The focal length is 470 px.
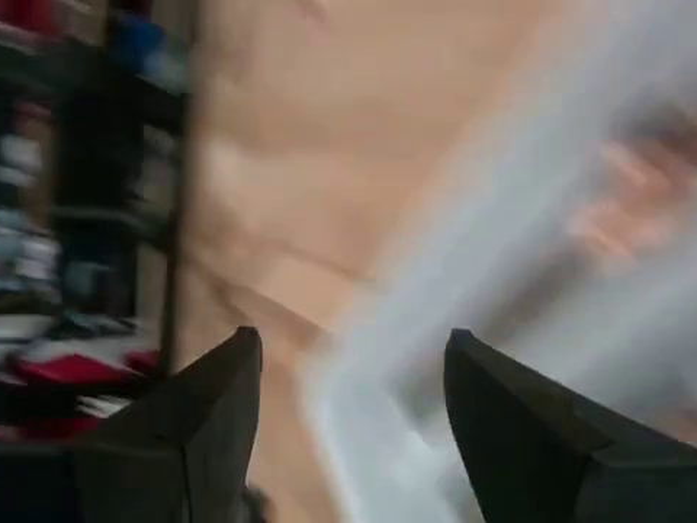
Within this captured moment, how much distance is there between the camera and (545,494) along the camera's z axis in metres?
0.069

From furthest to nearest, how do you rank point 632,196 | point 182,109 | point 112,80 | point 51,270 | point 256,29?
1. point 51,270
2. point 182,109
3. point 112,80
4. point 256,29
5. point 632,196

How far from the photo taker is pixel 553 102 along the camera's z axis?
0.641 feet

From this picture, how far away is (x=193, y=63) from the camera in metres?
0.569

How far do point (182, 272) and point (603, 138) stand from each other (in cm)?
53.1

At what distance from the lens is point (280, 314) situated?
0.390 metres

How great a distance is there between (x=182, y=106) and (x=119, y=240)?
2.194 metres

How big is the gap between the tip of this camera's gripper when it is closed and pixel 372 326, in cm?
11.3

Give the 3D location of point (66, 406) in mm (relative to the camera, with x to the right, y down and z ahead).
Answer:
(-334, 171, 524)

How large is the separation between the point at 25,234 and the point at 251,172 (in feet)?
7.956

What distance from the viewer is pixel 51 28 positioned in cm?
286.5

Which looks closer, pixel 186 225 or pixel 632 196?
pixel 632 196

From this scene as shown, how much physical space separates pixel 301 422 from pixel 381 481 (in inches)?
5.44

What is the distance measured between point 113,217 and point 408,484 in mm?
2583

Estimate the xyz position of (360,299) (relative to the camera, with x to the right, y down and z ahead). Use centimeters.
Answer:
(0.7, 2.5, 30.3)

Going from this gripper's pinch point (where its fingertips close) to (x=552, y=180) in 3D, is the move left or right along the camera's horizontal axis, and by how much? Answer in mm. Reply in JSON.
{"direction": "right", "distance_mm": 71}

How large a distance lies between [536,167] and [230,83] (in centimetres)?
41.2

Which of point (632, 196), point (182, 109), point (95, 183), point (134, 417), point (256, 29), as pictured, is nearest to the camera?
point (134, 417)

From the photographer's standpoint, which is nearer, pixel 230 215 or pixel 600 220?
pixel 600 220

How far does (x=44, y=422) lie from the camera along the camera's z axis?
1.666 ft

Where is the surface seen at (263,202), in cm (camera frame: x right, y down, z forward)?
(-7.8, -5.3, 42.2)

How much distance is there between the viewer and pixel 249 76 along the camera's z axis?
0.458 meters

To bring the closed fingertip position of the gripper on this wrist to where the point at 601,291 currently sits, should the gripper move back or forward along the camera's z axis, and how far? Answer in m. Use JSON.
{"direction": "forward", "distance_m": 0.069}

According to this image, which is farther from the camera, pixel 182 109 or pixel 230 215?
pixel 182 109

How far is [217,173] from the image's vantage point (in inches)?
20.56

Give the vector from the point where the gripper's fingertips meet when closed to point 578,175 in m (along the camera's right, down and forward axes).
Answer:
(0.081, -0.050, 0.065)

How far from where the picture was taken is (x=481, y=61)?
23.3cm
